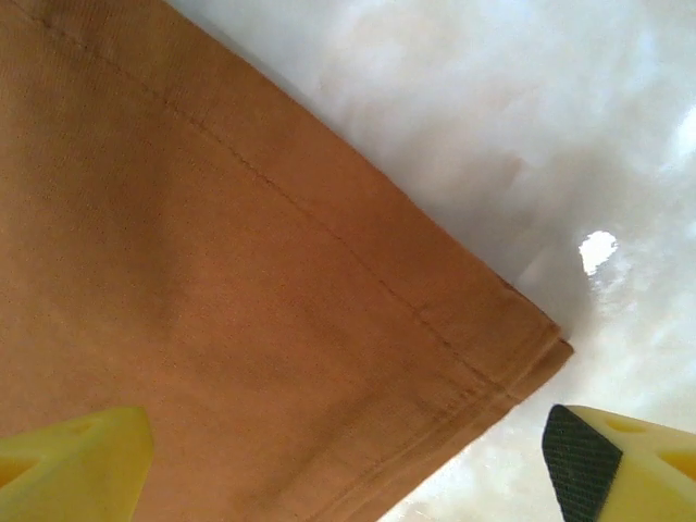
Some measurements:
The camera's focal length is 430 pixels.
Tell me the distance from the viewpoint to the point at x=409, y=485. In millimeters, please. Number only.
131
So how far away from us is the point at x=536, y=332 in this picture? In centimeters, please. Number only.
11.1
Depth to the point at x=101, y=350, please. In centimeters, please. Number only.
13.5
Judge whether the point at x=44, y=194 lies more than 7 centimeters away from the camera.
Yes.
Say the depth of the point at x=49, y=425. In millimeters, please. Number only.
148
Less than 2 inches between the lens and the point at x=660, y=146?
No.
